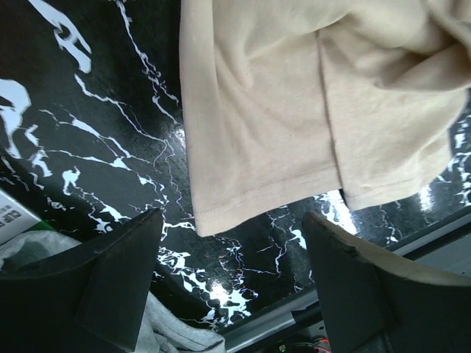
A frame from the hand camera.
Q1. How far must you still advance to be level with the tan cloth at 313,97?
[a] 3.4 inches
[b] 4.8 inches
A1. a

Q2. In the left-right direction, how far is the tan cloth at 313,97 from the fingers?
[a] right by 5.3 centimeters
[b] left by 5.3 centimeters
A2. a

